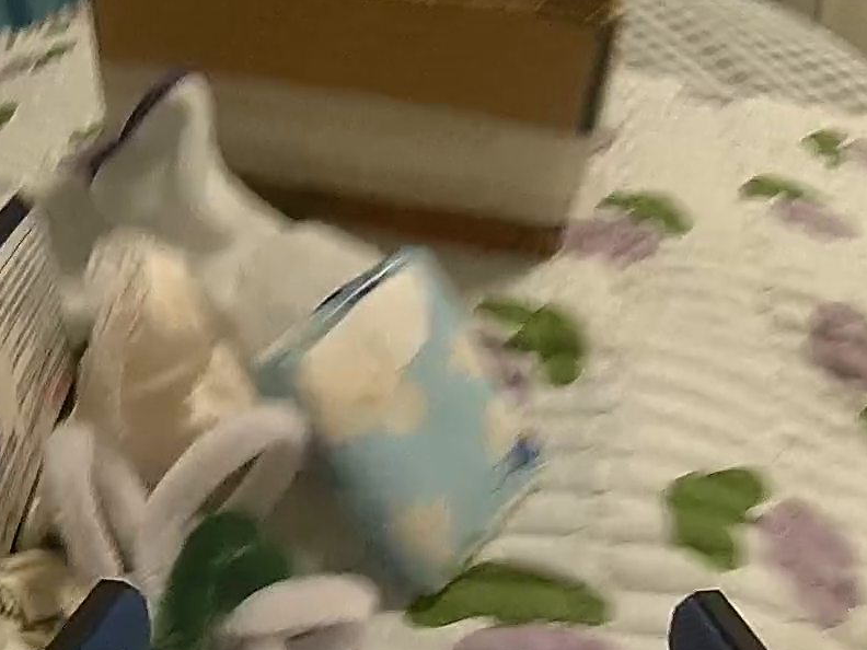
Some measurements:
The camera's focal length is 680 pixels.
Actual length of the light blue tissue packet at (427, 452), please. 7.2 cm
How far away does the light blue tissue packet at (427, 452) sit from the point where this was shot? 16.3 cm
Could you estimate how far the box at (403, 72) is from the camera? 22.5 cm
